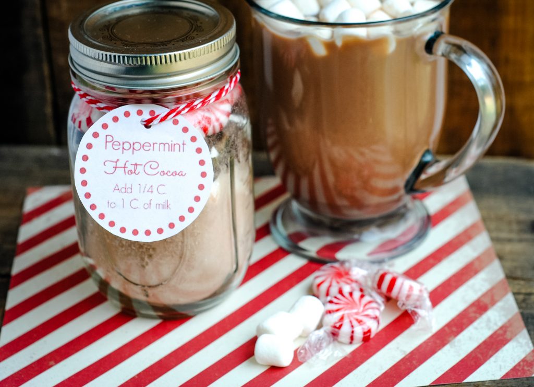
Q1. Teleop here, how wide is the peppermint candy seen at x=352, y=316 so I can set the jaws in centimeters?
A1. 2.3

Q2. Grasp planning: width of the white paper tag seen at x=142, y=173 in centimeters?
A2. 5.3

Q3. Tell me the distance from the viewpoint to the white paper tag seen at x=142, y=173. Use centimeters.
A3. 40.6

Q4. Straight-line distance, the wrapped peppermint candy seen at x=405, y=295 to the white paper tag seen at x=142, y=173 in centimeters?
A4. 12.2

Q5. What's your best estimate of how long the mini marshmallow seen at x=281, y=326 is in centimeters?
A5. 1.8

